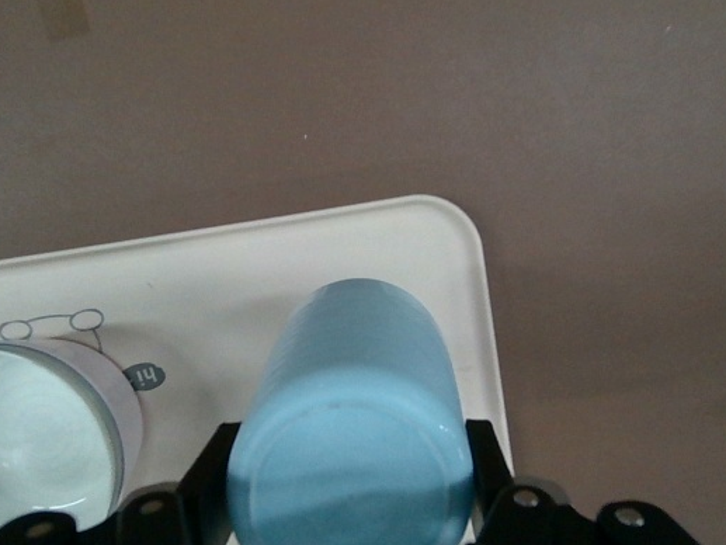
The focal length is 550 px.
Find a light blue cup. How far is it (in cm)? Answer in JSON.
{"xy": [350, 468], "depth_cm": 12.6}
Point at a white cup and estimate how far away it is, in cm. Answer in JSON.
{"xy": [38, 416], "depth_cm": 29.4}
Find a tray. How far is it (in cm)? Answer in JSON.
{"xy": [187, 309], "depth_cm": 30.5}
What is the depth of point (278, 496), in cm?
12.5
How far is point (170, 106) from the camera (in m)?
0.30
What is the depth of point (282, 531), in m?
0.12
